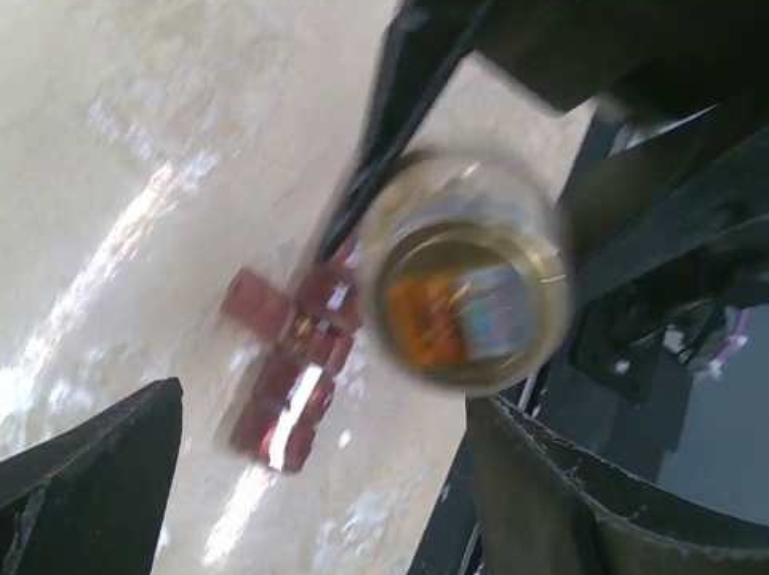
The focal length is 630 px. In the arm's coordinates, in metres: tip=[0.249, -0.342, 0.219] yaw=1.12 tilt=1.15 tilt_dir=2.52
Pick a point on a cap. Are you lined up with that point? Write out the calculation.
Cap: at (466, 293)
Going straight down, the gripper lands at: (195, 435)
Gap right in the image ≈ 0.016 m
Gap up in the image ≈ 0.015 m
Image right, in the arm's axes = (cos(yaw), sin(yaw)) = (cos(1.12), sin(1.12)) = (0.436, 0.900)
Image up, in the arm's axes = (-sin(yaw), cos(yaw)) = (-0.900, 0.436)
Move = gap right * image right + gap up * image up = 0.016 * (0.436, 0.900) + 0.015 * (-0.900, 0.436) = (-0.007, 0.021) m
Target = tip + move = (0.249, -0.342) + (-0.007, 0.021) = (0.242, -0.321) m
Distance to move = sqrt((-0.007)^2 + 0.021^2) = 0.022 m
Lined up (within 0.02 m)? 0.022 >= 0.02, so no
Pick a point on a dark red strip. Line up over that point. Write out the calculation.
Dark red strip: at (290, 376)
Going straight down, the gripper lands at: (195, 435)
Gap right in the image ≈ 0.045 m
Gap up in the image ≈ 0.032 m
Image right, in the arm's axes = (cos(yaw), sin(yaw)) = (cos(1.12), sin(1.12)) = (0.436, 0.900)
Image up, in the arm's axes = (-sin(yaw), cos(yaw)) = (-0.900, 0.436)
Move = gap right * image right + gap up * image up = 0.045 * (0.436, 0.900) + 0.032 * (-0.900, 0.436) = (-0.009, 0.054) m
Target = tip + move = (0.249, -0.342) + (-0.009, 0.054) = (0.240, -0.288) m
Distance to move = sqrt((-0.009)^2 + 0.054^2) = 0.055 m
Already lined up (within 0.02 m)? 0.055 >= 0.02, so no
